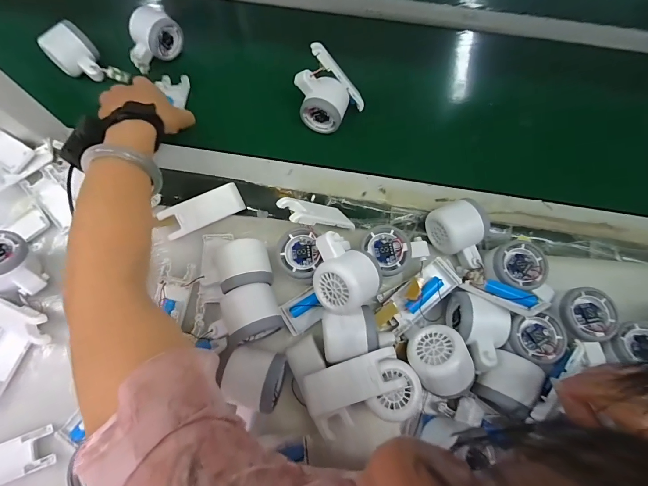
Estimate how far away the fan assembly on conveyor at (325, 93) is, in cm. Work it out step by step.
Edge pixels: (310, 44), (362, 111)
Actual size ≈ 11.7 cm
Size in pixels = √((362 - 310)² + (111 - 44)²) = 85 px
Focal length ≈ 330 px
Distance from the camera = focal length × actual size / size in pixels = 330 × 11.7 / 85 = 45.4 cm
